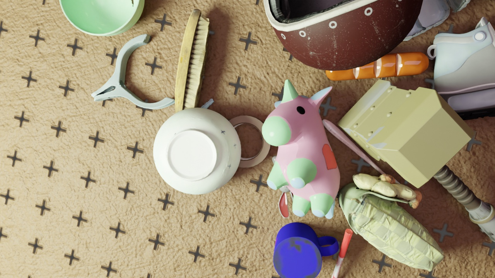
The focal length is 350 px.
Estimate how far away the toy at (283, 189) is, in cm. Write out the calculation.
Edge pixels: (275, 155), (285, 218)
Real size across the view ≈ 11.4 cm
Size in the image = √((285 − 275)² + (218 − 155)²) = 64 px
Depth = focal length × real size ÷ size in the image = 350 × 11.4 ÷ 64 = 62.3 cm
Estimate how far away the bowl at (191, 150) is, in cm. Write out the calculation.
Edge pixels: (153, 150), (241, 150)
Real size across the view ≈ 14.8 cm
Size in the image = 241 − 153 = 88 px
Depth = focal length × real size ÷ size in the image = 350 × 14.8 ÷ 88 = 58.9 cm
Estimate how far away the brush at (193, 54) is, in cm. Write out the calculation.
Edge pixels: (196, 9), (182, 110)
Real size across the view ≈ 18.3 cm
Size in the image = √((196 − 182)² + (110 − 9)²) = 102 px
Depth = focal length × real size ÷ size in the image = 350 × 18.3 ÷ 102 = 62.8 cm
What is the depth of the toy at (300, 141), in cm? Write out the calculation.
Edge pixels: (289, 79), (301, 217)
Real size across the view ≈ 23.3 cm
Size in the image = √((301 − 289)² + (217 − 79)²) = 139 px
Depth = focal length × real size ÷ size in the image = 350 × 23.3 ÷ 139 = 58.7 cm
